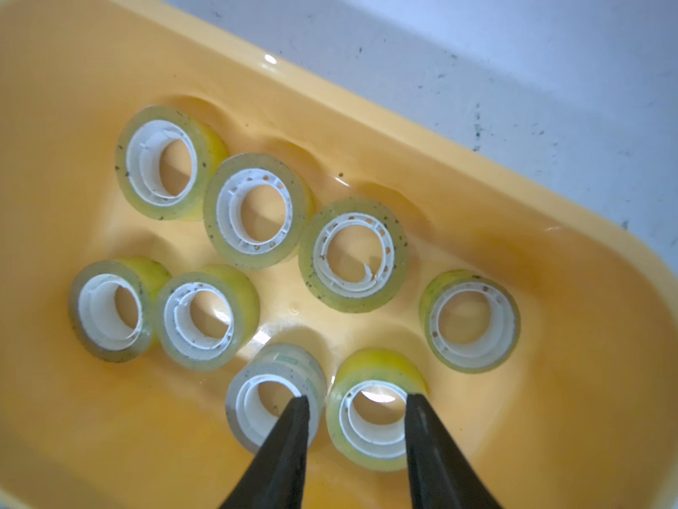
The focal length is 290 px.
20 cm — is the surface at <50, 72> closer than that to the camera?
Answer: yes
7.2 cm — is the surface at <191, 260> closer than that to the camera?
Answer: no
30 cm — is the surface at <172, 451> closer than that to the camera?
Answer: yes
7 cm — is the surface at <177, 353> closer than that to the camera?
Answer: no
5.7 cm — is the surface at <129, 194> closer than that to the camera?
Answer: no
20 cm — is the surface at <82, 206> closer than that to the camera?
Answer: yes
